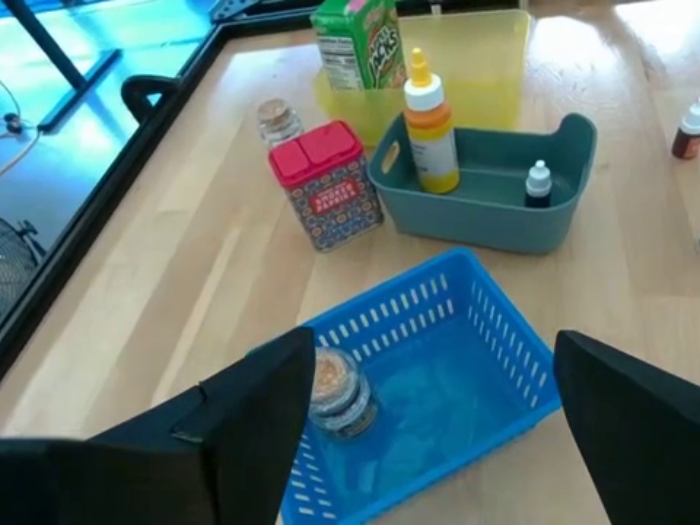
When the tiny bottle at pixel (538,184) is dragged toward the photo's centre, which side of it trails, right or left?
right
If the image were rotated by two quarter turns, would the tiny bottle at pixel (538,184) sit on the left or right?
left
